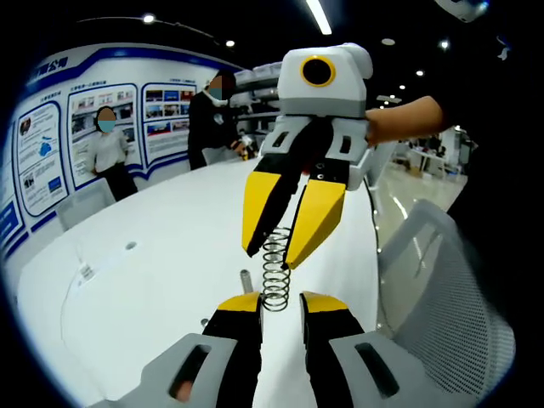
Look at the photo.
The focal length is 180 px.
**Question:** Locate a short metal pin with one point.
**Answer:** [246, 279]

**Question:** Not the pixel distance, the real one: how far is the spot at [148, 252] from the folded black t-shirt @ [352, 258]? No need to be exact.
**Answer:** Can't see any folded black t-shirt.

**Question:** From this vantage point, how far off is the spot at [401, 155]? No need to be exact.
**Answer:** Around 3.84 m.

**Question:** I need the actual distance from the spot at [176, 308] to the spot at [143, 239], not the on-screen one. No need to be exact.
**Answer:** Around 0.30 m.

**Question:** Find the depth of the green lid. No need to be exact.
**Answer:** No green lid visible.

